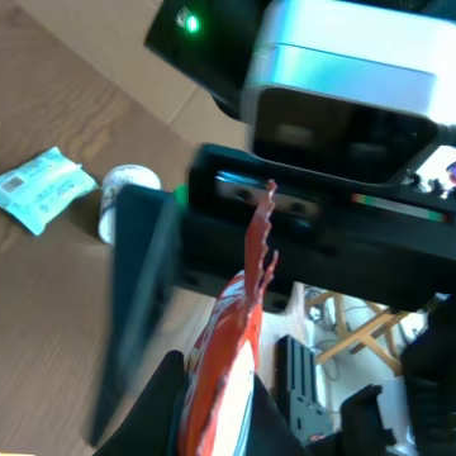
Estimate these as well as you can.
Suppose a caption reads 'the red packet located at [222, 360] appears on the right side of the barcode located at [17, 181]'. Is the caption correct?
Answer: yes
Measuring each object's horizontal distance from the right edge of the image, which is closer, the red packet located at [222, 360] or the barcode located at [17, 181]?
Answer: the red packet
If the red packet located at [222, 360] were perfectly sharp in this shot, would any blur on the barcode located at [17, 181] come from it being behind the focus or in front of the focus?
Answer: behind the focus
Pulled directly away from the camera, would the red packet located at [222, 360] lead the way ahead of the barcode located at [17, 181]?
Answer: no
